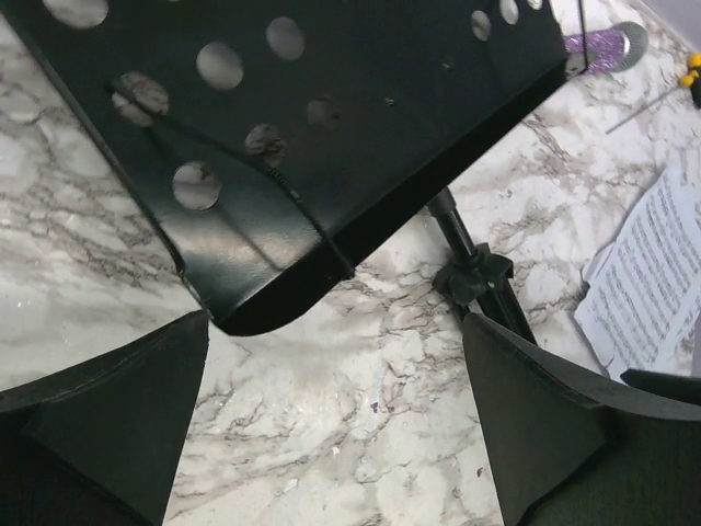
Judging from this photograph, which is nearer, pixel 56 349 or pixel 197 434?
pixel 56 349

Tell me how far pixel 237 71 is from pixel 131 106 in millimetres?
55

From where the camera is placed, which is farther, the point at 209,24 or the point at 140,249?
the point at 140,249

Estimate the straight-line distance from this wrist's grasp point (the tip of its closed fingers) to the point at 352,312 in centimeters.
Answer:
18.9

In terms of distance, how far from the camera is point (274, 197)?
0.741 feet

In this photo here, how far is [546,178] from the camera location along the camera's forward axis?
45.5 centimetres

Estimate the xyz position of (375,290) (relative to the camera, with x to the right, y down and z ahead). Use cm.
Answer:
(1.7, 1.8, 34.8)

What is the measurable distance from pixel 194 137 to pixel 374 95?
0.381 ft

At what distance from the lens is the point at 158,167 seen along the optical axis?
19.2 centimetres

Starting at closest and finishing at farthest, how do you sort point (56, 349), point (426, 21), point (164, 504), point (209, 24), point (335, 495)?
point (164, 504) < point (209, 24) < point (56, 349) < point (426, 21) < point (335, 495)

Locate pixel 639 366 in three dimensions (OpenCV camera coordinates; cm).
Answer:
(38.2, 13.2, 56.9)

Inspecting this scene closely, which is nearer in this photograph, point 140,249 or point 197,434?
point 140,249

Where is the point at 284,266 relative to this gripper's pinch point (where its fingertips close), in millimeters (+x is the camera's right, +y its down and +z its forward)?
(-31, -20, 80)

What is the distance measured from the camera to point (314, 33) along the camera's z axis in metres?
0.238

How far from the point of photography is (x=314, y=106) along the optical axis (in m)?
0.239

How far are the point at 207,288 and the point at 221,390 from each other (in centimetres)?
11.1

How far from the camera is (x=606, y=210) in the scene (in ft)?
1.694

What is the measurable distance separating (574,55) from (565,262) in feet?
0.696

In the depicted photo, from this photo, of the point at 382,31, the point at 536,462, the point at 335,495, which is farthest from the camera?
the point at 335,495

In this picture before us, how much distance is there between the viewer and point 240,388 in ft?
0.963

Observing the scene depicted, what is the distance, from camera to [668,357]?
611 mm

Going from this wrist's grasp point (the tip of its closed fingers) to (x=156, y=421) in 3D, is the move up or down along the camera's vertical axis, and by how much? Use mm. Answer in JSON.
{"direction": "down", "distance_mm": 20}

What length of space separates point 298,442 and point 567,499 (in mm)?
268

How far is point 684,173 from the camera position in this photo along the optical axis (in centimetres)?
61.8

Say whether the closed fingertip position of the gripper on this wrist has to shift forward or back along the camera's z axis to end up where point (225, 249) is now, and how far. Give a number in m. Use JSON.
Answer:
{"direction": "forward", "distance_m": 0.062}

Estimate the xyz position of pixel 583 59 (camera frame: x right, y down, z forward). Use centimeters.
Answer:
(22.7, -20.7, 42.2)

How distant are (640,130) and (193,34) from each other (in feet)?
1.882
